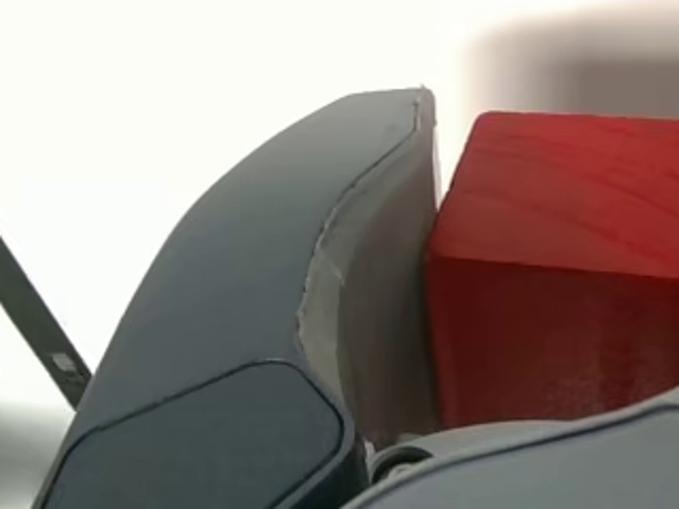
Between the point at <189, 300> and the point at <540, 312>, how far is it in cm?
4.4 cm
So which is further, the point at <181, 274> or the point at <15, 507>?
The point at <15, 507>
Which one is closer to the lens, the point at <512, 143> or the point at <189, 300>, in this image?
The point at <189, 300>
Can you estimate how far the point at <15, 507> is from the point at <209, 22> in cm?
27.5 cm
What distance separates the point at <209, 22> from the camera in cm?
21.4 cm
